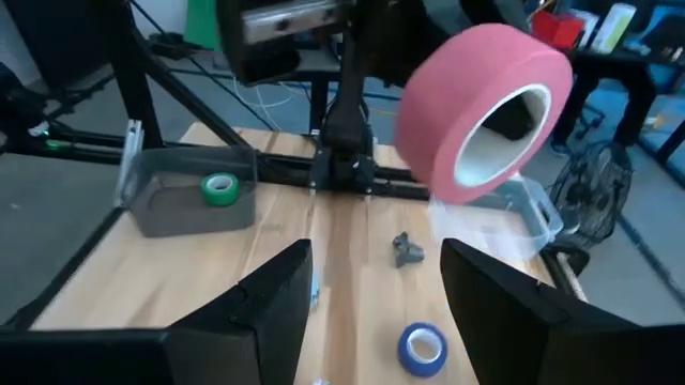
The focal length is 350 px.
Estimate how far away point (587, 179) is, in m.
1.681
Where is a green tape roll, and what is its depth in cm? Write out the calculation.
Position in the image: (219, 186)
Edge pixels: (201, 189), (238, 189)
Size in the image = 238 - 201 = 37 px
Physical size ≈ 6.2 cm
Depth = focal length * physical size / size in the image = 350 * 6.2 / 37 = 58.6 cm
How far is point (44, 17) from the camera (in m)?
2.163
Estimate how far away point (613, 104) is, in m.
3.412
